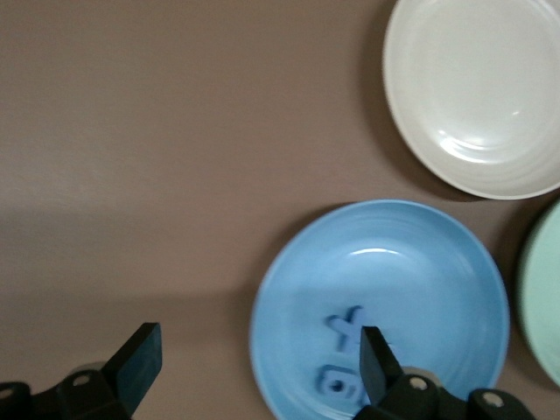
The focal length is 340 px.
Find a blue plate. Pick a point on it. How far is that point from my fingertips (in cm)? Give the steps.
Where the fingertips would meet: at (261, 341), depth ≈ 16.4 cm
Blue plate: at (395, 266), depth ≈ 26.8 cm
Ahead = object depth − fingertip depth = 26.8 − 16.4 = 10.4 cm
Right of the fingertips ≈ 10.0 cm
Down from the fingertips ≈ -2.1 cm
Distance = √(ahead² + right² + down²) = √(10.4² + 10.0² + (-2.1)²) = 14.6 cm
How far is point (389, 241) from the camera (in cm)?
26.5
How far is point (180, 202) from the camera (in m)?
0.251
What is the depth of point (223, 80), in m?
0.252
